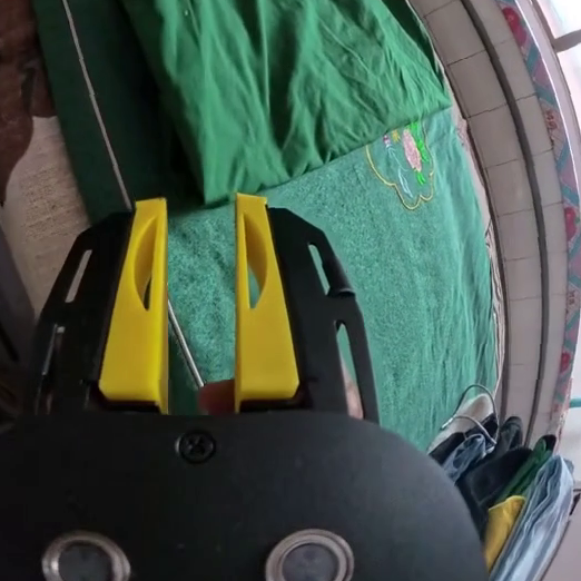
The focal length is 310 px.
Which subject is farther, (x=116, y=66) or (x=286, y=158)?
(x=286, y=158)

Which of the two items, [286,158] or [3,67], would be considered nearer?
[3,67]

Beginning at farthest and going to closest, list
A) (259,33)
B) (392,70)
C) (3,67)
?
(392,70) > (259,33) > (3,67)

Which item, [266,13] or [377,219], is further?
[377,219]

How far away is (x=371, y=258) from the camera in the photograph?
44.2cm

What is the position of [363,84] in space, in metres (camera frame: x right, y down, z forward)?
(0.119, -0.281, 0.385)

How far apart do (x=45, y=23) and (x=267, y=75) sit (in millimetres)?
228

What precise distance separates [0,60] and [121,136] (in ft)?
0.45

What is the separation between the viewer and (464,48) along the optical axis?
1.21m

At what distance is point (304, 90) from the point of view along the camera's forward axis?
315 mm

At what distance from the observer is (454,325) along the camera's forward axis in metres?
0.72

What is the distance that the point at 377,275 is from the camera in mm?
451

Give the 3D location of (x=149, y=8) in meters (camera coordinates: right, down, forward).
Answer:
(-0.099, -0.216, 0.159)

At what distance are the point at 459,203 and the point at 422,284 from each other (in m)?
0.35

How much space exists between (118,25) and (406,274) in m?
0.52

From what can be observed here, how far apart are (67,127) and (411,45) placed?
0.74 meters

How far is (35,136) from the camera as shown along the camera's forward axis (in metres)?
0.16

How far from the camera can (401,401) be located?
20.28 inches

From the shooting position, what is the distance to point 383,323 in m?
0.46

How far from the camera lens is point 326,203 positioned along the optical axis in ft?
1.24

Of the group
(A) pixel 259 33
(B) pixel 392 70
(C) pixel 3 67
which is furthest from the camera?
(B) pixel 392 70

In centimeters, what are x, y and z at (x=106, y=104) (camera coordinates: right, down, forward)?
(-13.7, -13.9, 18.0)
